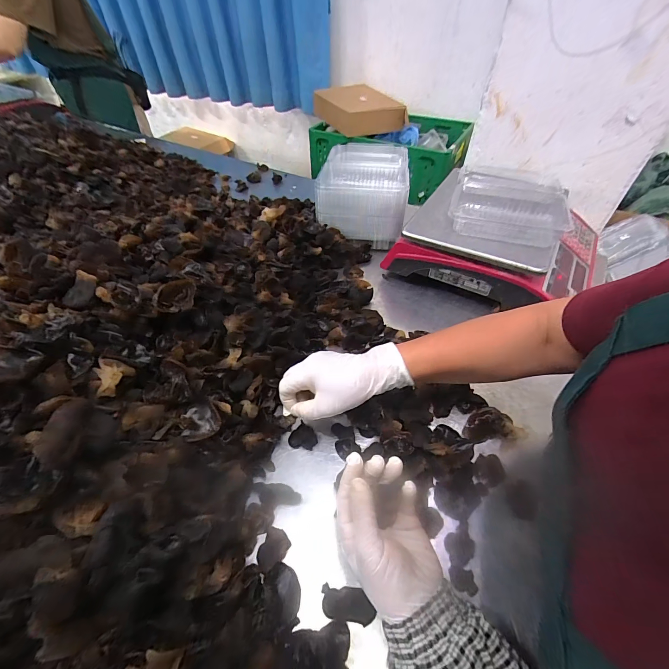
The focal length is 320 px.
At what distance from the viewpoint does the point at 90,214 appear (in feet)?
2.117

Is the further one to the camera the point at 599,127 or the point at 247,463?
the point at 599,127

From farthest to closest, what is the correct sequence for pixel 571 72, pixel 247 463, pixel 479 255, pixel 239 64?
pixel 239 64
pixel 571 72
pixel 479 255
pixel 247 463

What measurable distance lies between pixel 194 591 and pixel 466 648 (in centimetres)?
21.0

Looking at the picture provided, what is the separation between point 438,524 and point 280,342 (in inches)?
11.25

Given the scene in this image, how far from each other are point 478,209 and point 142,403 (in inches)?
22.72

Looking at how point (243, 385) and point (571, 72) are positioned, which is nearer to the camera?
point (243, 385)

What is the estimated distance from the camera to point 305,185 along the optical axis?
0.900 metres

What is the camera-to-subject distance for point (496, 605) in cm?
29.2

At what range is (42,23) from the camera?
107.2 cm

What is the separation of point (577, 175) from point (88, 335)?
1.230m

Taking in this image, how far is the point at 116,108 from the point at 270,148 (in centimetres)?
100.1

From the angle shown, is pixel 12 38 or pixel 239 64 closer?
pixel 12 38

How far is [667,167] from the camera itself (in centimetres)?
110.4

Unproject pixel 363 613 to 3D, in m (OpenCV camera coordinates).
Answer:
(0.026, 0.249, 0.292)

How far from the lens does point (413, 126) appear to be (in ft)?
4.532

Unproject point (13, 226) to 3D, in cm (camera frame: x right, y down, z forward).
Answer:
(-60.7, -20.5, 60.9)

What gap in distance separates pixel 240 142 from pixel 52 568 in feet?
8.551

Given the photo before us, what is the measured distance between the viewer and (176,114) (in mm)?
2111

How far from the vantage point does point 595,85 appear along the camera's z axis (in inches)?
33.06

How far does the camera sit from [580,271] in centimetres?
54.6

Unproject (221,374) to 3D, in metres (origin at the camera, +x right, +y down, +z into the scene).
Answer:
(-0.130, 0.045, 0.372)

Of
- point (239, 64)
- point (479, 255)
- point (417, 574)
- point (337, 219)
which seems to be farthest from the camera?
point (239, 64)
